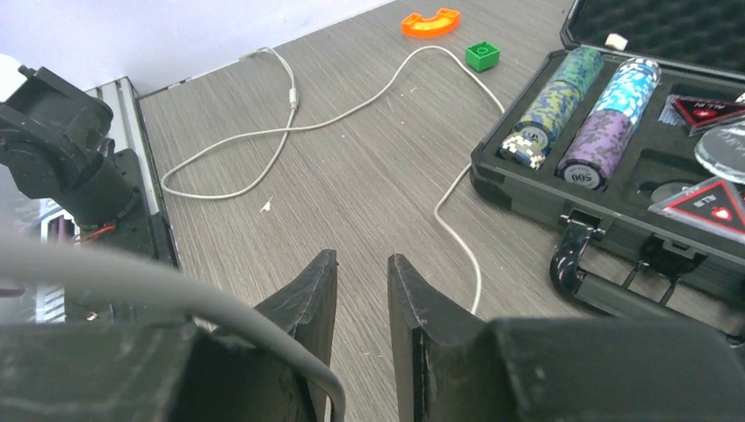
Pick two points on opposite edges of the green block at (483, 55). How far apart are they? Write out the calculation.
True size ~ 4.3 cm
Edge pixels: (466, 63), (498, 49)
Size in pixels = sqrt((498 - 466)**2 + (63 - 49)**2) = 35 px
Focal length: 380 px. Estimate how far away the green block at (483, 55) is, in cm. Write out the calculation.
Distance = focal length * true size / size in pixels = 380 * 4.3 / 35 = 46.7 cm
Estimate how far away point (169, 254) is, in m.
0.37
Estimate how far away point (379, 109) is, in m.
0.48
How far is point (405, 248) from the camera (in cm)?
34.9
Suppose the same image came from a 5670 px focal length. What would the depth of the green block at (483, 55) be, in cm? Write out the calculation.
Distance = focal length * true size / size in pixels = 5670 * 4.3 / 35 = 696.6 cm
